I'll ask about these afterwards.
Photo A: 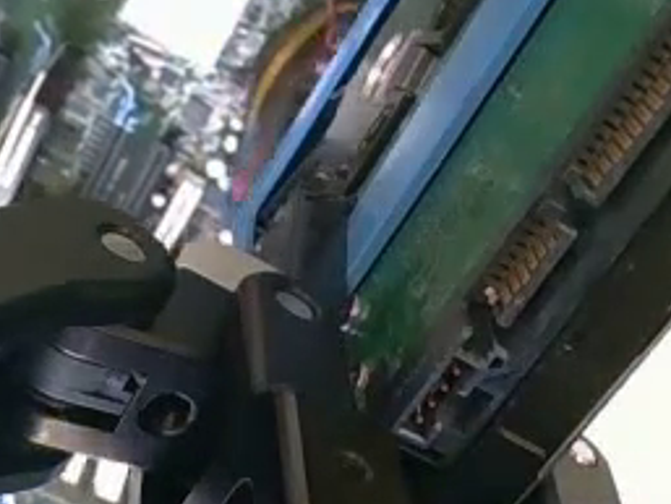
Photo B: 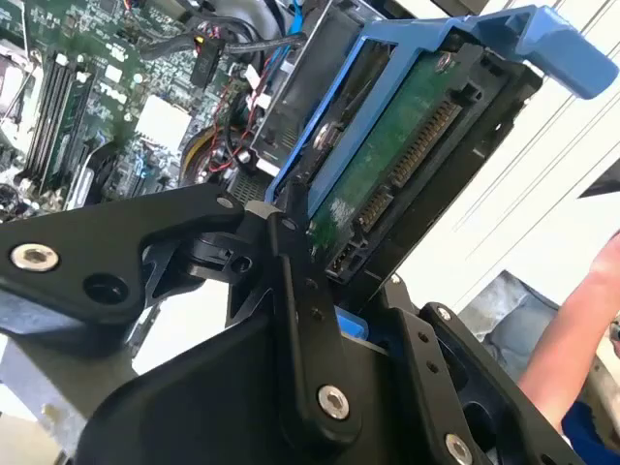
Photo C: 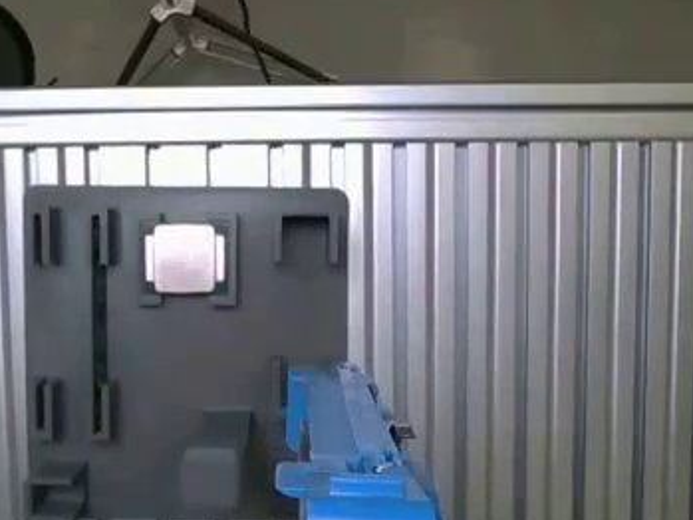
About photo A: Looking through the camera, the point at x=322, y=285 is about 137mm away.
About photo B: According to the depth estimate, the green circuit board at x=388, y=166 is 109mm from the camera.
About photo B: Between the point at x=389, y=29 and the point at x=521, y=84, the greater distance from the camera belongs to the point at x=389, y=29.
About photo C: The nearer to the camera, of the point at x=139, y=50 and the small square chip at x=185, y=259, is the small square chip at x=185, y=259.
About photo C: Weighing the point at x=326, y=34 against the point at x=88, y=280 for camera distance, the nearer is the point at x=88, y=280.
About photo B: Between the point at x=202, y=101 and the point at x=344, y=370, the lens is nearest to the point at x=344, y=370.
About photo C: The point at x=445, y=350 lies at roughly 521mm from the camera.
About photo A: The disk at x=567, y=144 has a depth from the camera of 109mm.
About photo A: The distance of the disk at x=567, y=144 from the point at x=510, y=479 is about 38mm.
